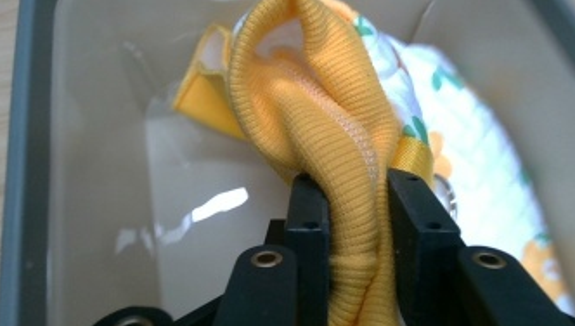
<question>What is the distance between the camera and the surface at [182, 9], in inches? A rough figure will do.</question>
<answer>Approximately 7 inches.</answer>
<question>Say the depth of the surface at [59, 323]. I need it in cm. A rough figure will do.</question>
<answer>Approximately 10 centimetres.</answer>
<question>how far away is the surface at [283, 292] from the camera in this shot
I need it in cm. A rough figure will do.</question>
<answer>Approximately 6 centimetres.</answer>
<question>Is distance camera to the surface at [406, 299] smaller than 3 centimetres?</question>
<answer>No.</answer>
